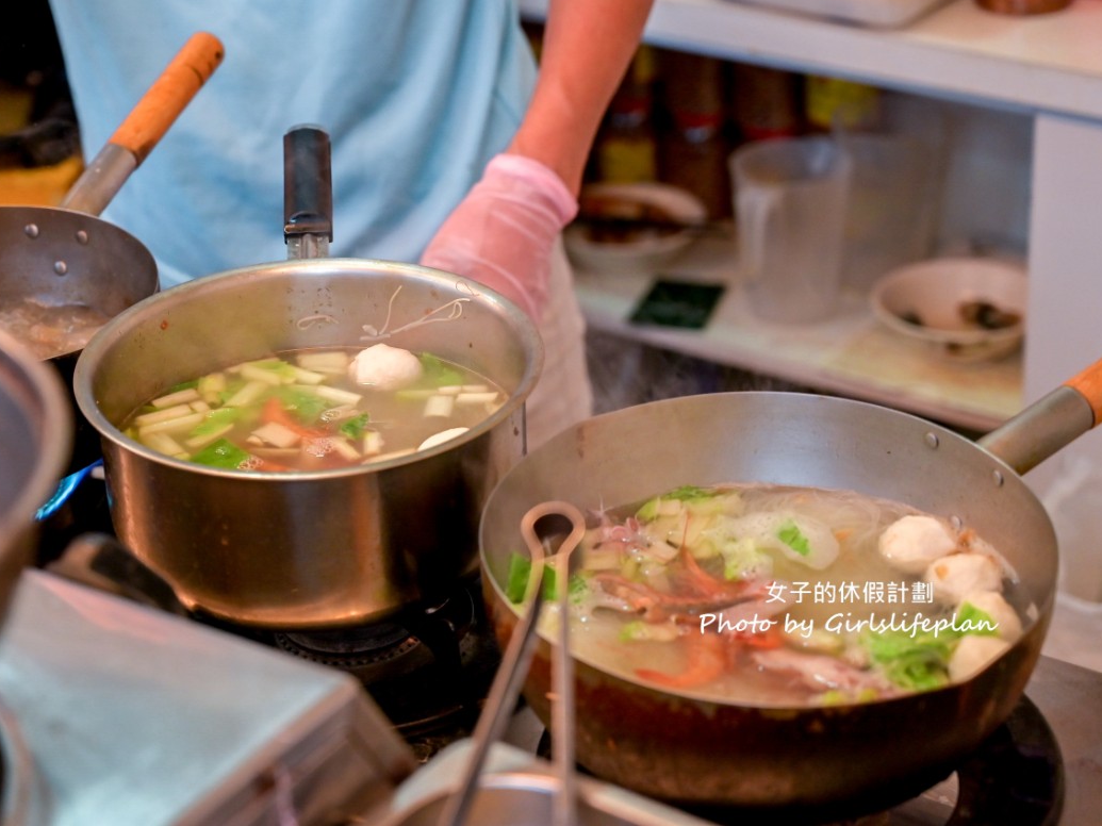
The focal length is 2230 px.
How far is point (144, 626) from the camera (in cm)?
79.6
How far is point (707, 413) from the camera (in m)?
0.994
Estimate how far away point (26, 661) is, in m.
0.794
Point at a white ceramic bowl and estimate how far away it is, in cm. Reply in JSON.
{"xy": [956, 306], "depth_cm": 202.4}
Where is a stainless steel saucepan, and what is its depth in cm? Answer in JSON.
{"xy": [307, 514], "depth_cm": 90.1}
